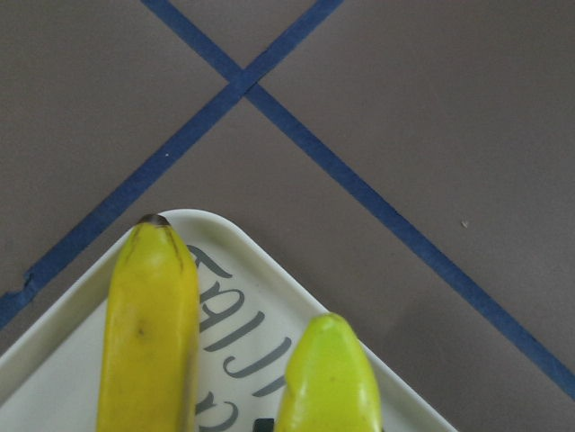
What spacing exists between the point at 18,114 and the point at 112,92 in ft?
0.140

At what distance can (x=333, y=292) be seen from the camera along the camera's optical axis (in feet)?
0.633

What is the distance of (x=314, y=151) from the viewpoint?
0.668ft

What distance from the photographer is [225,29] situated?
0.684 feet

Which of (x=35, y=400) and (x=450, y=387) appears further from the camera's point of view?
(x=450, y=387)

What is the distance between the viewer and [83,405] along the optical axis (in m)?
0.170

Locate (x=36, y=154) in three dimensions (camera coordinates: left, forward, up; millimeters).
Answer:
(113, 187, 29)

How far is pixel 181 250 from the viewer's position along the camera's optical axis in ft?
0.529

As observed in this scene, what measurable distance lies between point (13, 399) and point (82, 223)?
0.075m

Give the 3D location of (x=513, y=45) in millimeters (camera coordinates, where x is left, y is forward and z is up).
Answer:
(-123, 227, 94)

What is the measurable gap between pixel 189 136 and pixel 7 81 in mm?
86

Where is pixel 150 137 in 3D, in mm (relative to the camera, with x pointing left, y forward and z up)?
(64, 195, 38)

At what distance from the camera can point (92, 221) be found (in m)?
0.185

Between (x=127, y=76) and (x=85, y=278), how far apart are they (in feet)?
0.315

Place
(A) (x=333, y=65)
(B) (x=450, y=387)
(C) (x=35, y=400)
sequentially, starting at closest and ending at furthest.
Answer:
(C) (x=35, y=400) → (B) (x=450, y=387) → (A) (x=333, y=65)

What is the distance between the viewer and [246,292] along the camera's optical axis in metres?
0.186

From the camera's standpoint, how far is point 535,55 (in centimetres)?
22.7

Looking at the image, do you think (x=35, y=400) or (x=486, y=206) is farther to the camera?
(x=486, y=206)

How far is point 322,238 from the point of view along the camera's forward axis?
0.645ft

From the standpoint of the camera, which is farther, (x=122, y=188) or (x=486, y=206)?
(x=486, y=206)

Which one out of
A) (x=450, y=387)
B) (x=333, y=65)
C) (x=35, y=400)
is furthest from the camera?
(x=333, y=65)

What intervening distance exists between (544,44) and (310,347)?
21.2 centimetres

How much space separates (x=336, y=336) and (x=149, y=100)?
13.8 centimetres
